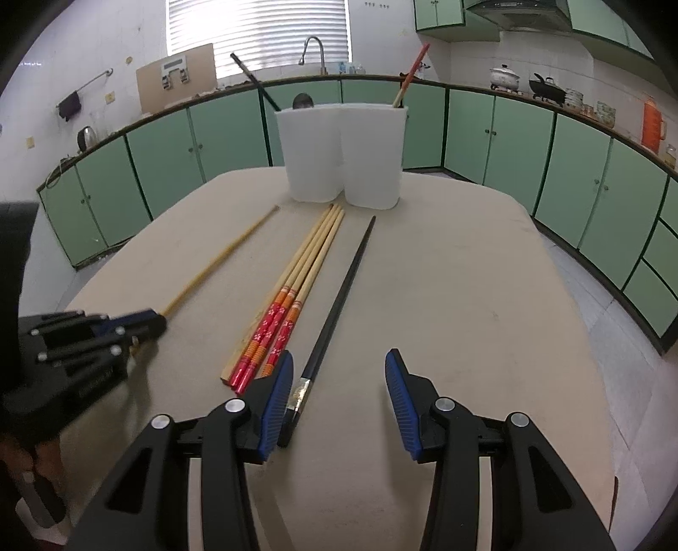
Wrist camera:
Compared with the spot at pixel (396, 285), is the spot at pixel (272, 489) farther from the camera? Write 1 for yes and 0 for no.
0

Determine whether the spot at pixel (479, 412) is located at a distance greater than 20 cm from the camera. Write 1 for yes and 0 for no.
0

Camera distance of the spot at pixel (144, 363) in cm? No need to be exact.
Approx. 15 cm

